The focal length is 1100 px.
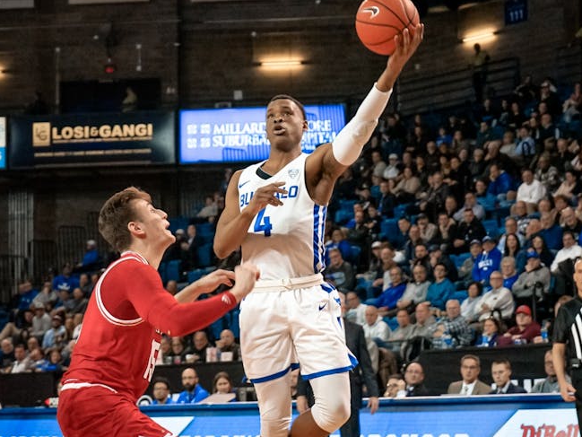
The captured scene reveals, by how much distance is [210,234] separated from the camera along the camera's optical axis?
2291cm

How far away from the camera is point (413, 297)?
1584 centimetres

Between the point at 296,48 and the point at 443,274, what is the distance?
13580 millimetres

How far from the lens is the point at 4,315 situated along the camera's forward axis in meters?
25.8

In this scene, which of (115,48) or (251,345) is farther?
(115,48)

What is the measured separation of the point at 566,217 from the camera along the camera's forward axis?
50.5 ft

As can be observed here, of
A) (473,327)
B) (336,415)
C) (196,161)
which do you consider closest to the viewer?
(336,415)

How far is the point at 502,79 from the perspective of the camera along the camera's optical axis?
24.9m

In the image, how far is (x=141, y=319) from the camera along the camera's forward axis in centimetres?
482

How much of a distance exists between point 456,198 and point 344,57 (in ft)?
32.9

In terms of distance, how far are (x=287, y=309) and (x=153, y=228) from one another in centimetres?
111

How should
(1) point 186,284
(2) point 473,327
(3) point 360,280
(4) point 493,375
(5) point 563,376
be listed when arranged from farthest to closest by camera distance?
(1) point 186,284 > (3) point 360,280 > (2) point 473,327 > (4) point 493,375 > (5) point 563,376

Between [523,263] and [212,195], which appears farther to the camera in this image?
[212,195]

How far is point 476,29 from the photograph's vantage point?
26.4 m

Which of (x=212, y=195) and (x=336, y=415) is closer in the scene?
(x=336, y=415)

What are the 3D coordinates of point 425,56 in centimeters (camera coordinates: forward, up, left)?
(2736, 404, -337)

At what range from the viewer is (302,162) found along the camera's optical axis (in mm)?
6088

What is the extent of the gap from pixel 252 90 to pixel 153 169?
3.33 meters

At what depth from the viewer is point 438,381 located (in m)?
12.5

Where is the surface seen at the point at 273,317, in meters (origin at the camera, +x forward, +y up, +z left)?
(5.91, -0.53, 0.09)

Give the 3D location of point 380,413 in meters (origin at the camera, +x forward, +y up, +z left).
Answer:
(11.18, -1.99, -0.92)

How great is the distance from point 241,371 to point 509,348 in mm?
4192

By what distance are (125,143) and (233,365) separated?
41.7 feet
